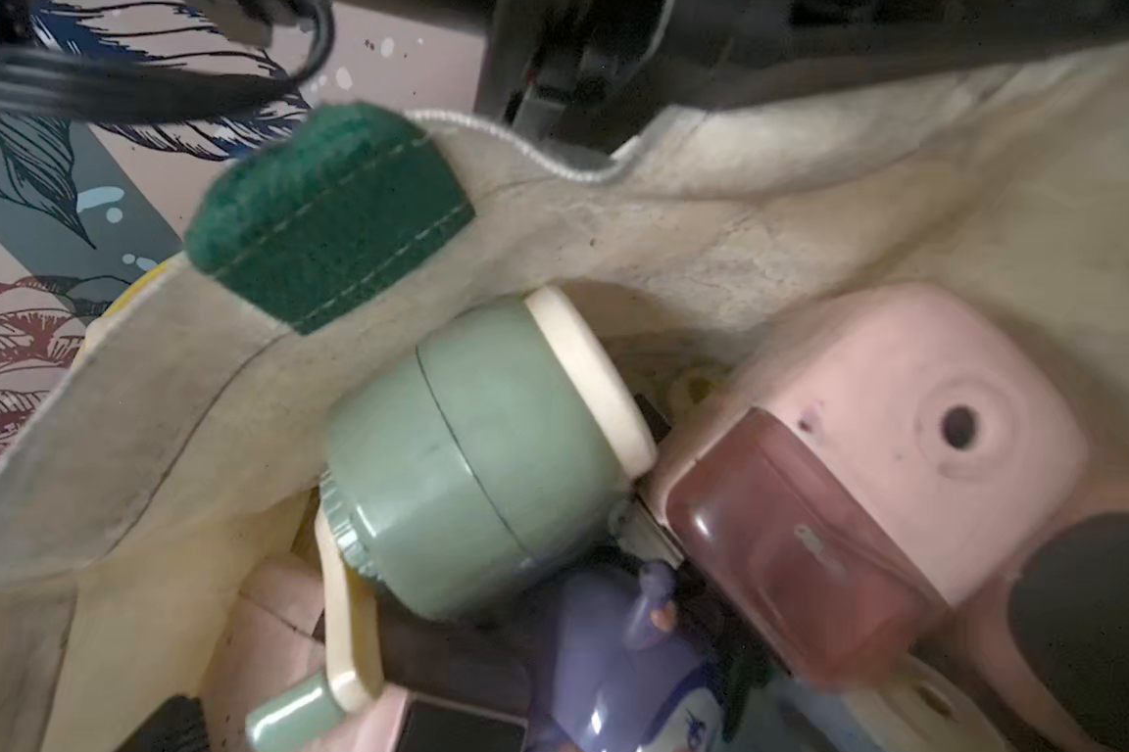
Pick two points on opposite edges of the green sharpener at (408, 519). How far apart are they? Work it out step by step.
Real size ≈ 5.4 cm
Edges: (332, 413), (474, 611)
Size in the image = √((474 - 332)² + (611 - 413)²) = 244 px
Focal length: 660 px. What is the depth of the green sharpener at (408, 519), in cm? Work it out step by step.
Depth = focal length · real size / size in the image = 660 · 5.4 / 244 = 14.6 cm
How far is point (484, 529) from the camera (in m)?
0.142
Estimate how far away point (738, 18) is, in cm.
7.4
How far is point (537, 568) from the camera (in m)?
0.153
